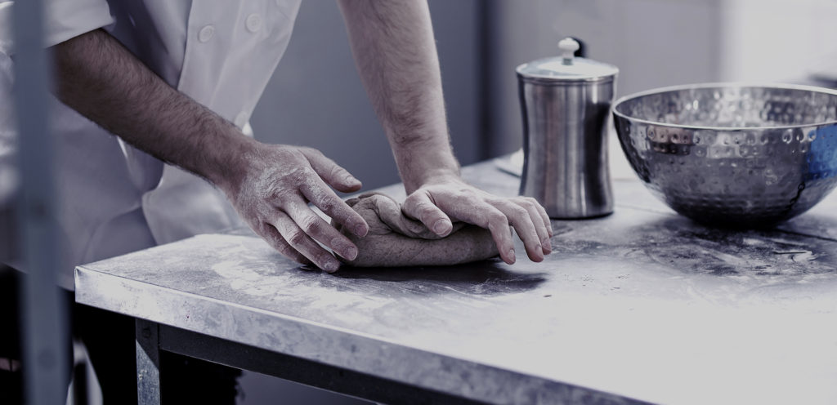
How far off is the spot at pixel (651,322) from whoever took this picture? Use metres. Leave out the unit.
Answer:
1.16
What distance is the raw dough from the camera at? Use metres. Leave out the unit.
Answer:
1.31
The canister lid is how far from the camera? Use metres. Leave out the unit.
Answer:
1.50
How far back from the lens is the metal canister? Use metres. Leave out the unit.
Answer:
1.49
What is the distance between the raw dough at (411,238) and the canister lid at (566,67), measured point to point? Use metres. Leave out the unit.
Answer:
0.31
